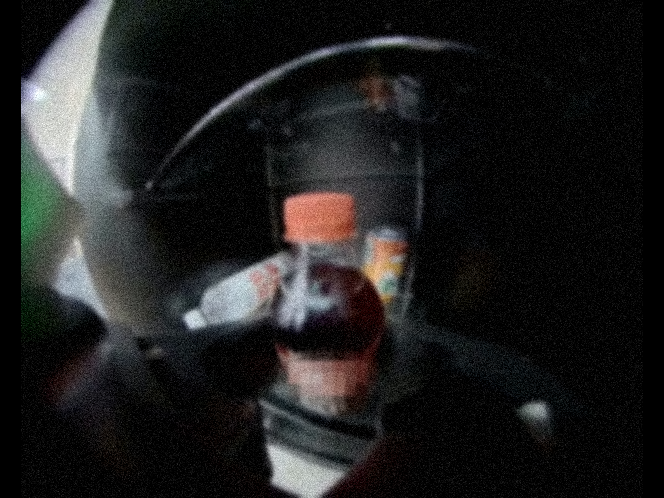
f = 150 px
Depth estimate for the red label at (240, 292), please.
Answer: 186 mm.
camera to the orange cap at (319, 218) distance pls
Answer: 56 mm.
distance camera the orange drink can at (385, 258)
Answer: 196 mm.
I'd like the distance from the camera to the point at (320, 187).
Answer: 261 mm.
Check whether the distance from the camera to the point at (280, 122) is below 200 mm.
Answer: No.
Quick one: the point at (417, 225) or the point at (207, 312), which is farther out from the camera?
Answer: The point at (417, 225).
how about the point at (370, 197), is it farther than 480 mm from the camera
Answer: No.
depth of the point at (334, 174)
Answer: 245 mm.
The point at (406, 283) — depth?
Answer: 241 mm.
